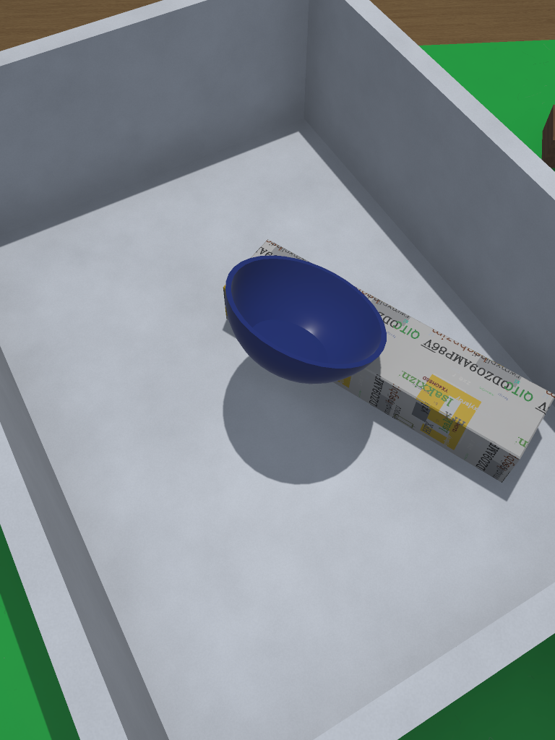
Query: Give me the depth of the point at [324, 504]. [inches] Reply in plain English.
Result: The depth is 14.9 in.
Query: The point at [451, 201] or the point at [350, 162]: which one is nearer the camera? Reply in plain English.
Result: The point at [451, 201] is in front.
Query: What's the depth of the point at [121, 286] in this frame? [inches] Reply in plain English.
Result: Approximately 17.9 in.
